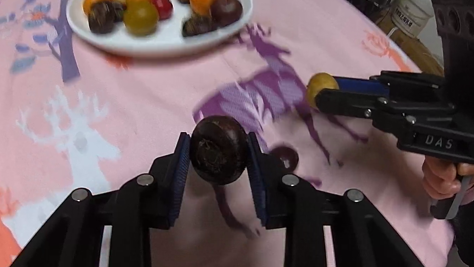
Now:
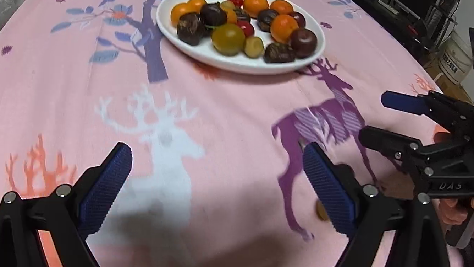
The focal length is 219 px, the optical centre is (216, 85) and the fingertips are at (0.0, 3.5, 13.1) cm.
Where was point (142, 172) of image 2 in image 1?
[63, 183]
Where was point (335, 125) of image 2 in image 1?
[271, 97]
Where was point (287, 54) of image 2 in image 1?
[207, 26]
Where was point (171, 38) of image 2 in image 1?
[78, 31]
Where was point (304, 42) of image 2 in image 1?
[226, 10]
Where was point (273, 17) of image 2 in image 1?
out of view
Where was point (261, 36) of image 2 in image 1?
[180, 11]
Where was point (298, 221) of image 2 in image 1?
[237, 217]
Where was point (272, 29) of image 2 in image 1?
[191, 1]
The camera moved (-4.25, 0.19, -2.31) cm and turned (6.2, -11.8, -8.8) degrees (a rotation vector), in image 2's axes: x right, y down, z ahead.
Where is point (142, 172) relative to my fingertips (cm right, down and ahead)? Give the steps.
In image 1: (63, 183)
Lens distortion: too large to triangulate
Depth ≈ 16.7 cm
Right of the camera ≈ -6.2 cm
Down from the camera ≈ 7.3 cm
From the fingertips = (right, down, depth) − fingertips = (-6.2, 7.3, 16.7) − (0.0, 3.5, 13.1) = (-6.2, 3.8, 3.6) cm
Is that point where the fingertips would close? no
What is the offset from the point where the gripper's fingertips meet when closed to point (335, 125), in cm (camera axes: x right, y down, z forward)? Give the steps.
In image 1: (271, 97)
Lens distortion: too large to triangulate
Depth ≈ 22.1 cm
Right of the camera ≈ 13.7 cm
Down from the camera ≈ 4.6 cm
From the fingertips = (right, down, depth) − fingertips = (13.7, 4.6, 22.1) − (0.0, 3.5, 13.1) = (13.7, 1.1, 9.0) cm
Is that point where the fingertips would close? no
